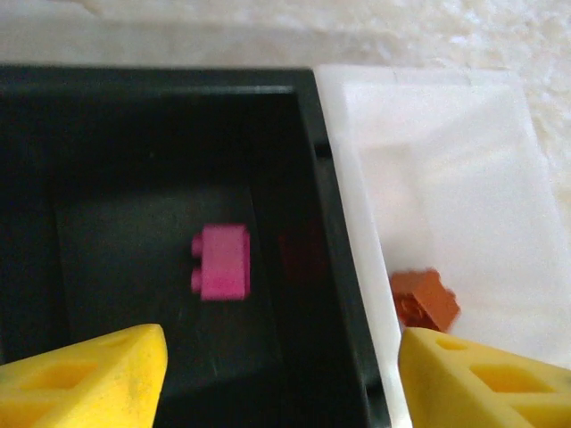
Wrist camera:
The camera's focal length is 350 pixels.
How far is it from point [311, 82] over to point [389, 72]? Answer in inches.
1.5
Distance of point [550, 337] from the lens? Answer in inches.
7.0
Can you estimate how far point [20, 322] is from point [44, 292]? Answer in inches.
1.1
